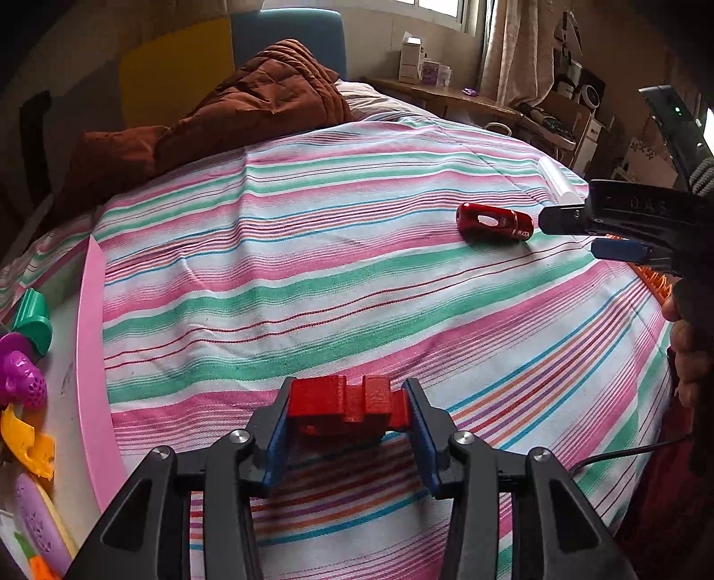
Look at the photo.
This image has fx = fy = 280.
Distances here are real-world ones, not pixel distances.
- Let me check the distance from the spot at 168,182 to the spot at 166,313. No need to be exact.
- 22 centimeters
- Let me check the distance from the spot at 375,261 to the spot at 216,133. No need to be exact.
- 29 centimeters
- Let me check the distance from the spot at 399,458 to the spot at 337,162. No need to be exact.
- 29 centimeters
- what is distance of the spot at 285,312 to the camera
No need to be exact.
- 15 centimeters
